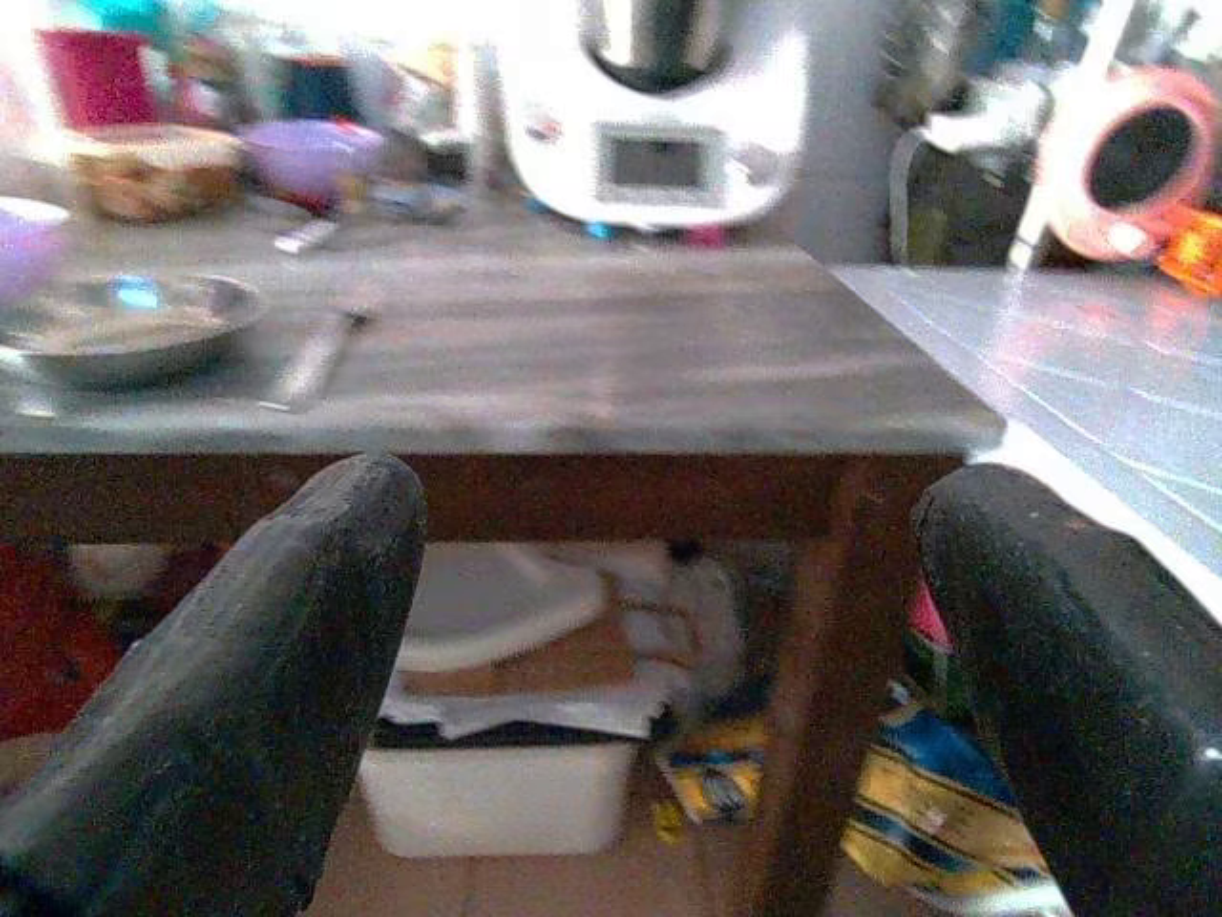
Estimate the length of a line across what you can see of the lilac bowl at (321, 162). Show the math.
Real size ≈ 11.7 cm
Opposite edges: (254, 162), (377, 162)
Size in the image = 377 − 254 = 123 px
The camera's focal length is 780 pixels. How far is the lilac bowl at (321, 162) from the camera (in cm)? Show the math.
Depth = focal length × real size ÷ size in the image = 780 × 11.7 ÷ 123 = 74.2 cm
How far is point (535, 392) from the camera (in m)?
0.41
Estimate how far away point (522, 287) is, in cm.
56.9
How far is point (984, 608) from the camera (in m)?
0.08
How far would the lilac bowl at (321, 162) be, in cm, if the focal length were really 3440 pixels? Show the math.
Depth = focal length × real size ÷ size in the image = 3440 × 11.7 ÷ 123 = 327.2 cm
